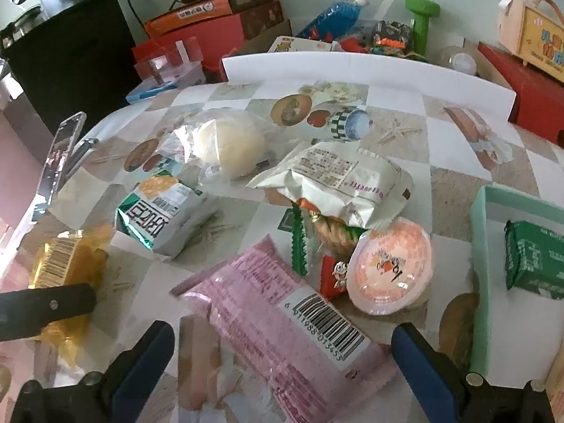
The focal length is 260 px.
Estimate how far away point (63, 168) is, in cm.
24.1
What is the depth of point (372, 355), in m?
0.100
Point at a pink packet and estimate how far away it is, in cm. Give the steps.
Position in the image: (280, 329)
Edges: (245, 364), (325, 300)
Size in the image = √((325 − 245)² + (364 − 300)²) = 102 px
Physical size ≈ 4.5 cm
Distance from the camera = focal length × physical size ÷ size in the image = 260 × 4.5 ÷ 102 = 11.5 cm
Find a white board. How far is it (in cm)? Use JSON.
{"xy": [361, 63], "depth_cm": 25.0}
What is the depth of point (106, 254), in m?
0.188
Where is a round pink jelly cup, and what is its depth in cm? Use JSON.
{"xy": [393, 266], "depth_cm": 11.2}
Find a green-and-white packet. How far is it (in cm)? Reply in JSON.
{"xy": [163, 214], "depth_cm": 16.3}
